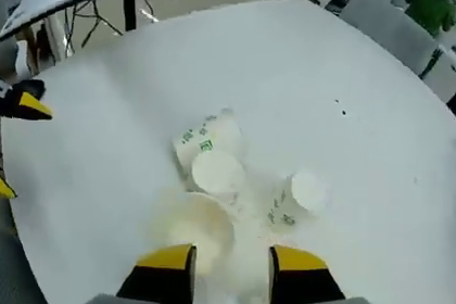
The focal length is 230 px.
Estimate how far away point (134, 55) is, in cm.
44.8
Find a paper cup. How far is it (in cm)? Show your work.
Location: (218, 131)
Opposite edges: (176, 152), (240, 131)
Size in the image = √((240 − 176)² + (152 − 131)²) = 67 px
Physical size ≈ 8.3 cm
Depth = focal length × physical size ÷ size in the image = 230 × 8.3 ÷ 67 = 28.5 cm
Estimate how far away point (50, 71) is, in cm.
39.3
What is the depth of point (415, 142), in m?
0.43
